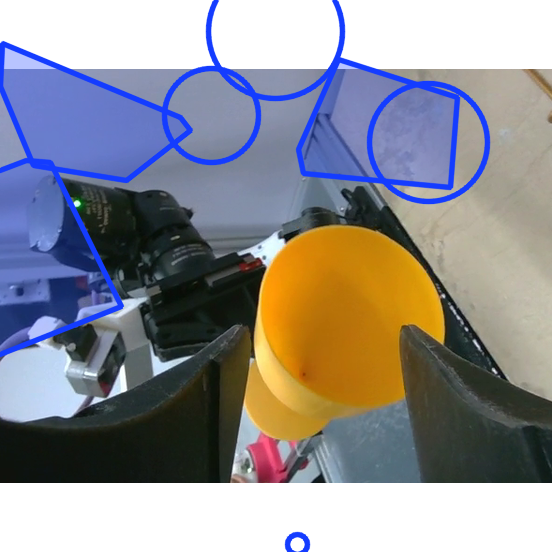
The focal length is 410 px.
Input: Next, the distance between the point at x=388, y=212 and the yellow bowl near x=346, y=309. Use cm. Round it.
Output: 43 centimetres
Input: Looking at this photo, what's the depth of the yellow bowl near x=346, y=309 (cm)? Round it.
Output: 18 centimetres
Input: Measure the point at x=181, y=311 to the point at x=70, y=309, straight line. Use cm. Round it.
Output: 102 centimetres
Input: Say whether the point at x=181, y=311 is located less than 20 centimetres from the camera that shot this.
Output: no
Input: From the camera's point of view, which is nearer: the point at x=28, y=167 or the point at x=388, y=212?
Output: the point at x=388, y=212
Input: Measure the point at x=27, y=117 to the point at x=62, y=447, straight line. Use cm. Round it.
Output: 70 centimetres
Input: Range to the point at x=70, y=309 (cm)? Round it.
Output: 120 centimetres
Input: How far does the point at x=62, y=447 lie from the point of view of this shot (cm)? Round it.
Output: 5 centimetres
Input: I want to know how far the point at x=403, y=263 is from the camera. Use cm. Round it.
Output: 18 centimetres
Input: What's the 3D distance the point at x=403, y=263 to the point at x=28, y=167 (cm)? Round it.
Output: 68 centimetres
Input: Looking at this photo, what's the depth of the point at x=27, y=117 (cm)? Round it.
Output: 62 centimetres
